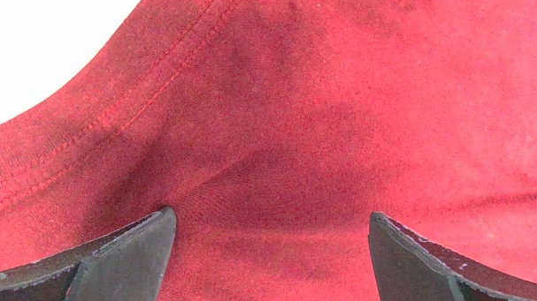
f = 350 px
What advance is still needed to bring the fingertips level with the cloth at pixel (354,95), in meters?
0.044 meters ahead.

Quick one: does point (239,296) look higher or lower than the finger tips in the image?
In the image, point (239,296) appears lower than the finger tips.

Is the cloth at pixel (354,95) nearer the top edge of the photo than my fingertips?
Yes.

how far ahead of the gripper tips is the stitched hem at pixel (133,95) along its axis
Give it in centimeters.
Close to 2.1 centimeters.

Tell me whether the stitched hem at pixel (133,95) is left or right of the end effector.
Left!

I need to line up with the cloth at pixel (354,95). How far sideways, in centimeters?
Roughly 3.7 centimeters to the right.

